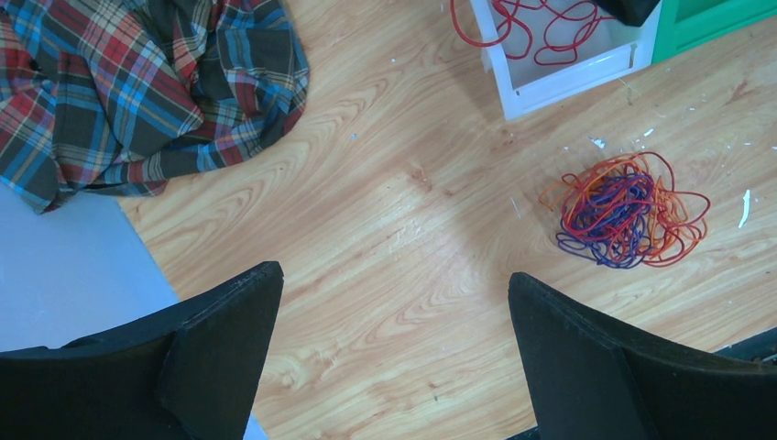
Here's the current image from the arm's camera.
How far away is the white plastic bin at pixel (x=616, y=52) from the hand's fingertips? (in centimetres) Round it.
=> 28
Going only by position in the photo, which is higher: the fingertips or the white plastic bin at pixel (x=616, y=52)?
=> the white plastic bin at pixel (x=616, y=52)
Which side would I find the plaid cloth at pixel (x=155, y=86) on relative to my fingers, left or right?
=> left
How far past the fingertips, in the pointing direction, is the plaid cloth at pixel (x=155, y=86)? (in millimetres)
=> 257
